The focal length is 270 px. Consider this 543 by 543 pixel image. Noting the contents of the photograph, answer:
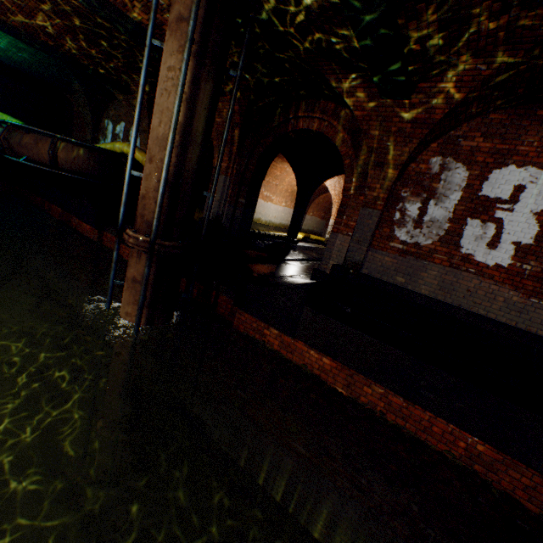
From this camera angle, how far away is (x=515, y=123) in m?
5.24

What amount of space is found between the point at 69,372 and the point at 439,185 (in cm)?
1150

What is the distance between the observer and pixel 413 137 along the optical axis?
5.65m

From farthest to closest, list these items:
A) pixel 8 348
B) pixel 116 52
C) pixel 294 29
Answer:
1. pixel 8 348
2. pixel 116 52
3. pixel 294 29

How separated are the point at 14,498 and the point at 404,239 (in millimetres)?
9914

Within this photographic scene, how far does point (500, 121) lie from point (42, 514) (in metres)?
11.9

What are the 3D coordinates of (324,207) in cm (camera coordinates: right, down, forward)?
(519, -627, 2656)

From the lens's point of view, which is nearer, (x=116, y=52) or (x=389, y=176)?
(x=389, y=176)

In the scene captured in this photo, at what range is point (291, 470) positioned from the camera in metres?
5.62

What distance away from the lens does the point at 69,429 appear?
6.92 m

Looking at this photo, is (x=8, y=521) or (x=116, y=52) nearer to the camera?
(x=8, y=521)

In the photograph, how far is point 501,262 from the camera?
541 centimetres

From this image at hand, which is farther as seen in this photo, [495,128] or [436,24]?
[495,128]

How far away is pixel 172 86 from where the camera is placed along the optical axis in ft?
14.3

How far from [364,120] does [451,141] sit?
74.7 inches

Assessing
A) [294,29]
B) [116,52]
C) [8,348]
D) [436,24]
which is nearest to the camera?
[436,24]

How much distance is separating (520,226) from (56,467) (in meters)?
11.1

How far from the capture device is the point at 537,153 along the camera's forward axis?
5.09 m

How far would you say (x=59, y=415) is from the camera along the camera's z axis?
285 inches

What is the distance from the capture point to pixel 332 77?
18.7ft

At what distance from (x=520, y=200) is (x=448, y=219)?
1189mm

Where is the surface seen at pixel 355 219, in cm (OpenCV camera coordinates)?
(213, -132, 686)

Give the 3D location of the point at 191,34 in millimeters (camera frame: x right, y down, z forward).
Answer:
(-1165, -3444, 3943)
